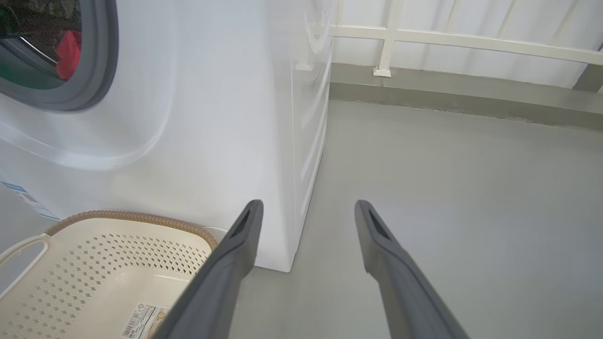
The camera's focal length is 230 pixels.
> distance from the washing machine near x=212, y=118 to the point at x=464, y=140? (Unit: cm) A rough figure will do.
85
> Measure the straight-line distance from the point at x=484, y=161 to the point at x=221, y=115. (Unit: cm) A rough figure will do.
79
> Can you estimate how far the point at x=458, y=254 is from the point at x=106, y=23? (Unit: cm) A rough figure will do.
63
> Range to the washing machine near x=212, y=118? (Unit: cm) A rough figure will do.
21
> Give me the depth of the point at x=106, y=23. (Unit: cm) A rough figure will do.
18
> Range to the point at x=464, y=140? (Unit: cm) A rough figure will do.
78
